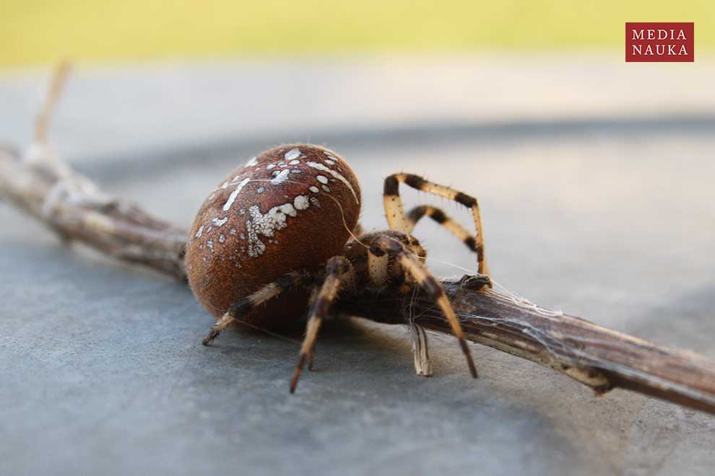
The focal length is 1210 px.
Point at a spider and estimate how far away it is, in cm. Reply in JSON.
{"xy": [311, 243], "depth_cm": 9.0}
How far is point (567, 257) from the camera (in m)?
0.121
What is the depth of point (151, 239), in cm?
10.7
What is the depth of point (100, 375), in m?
0.086
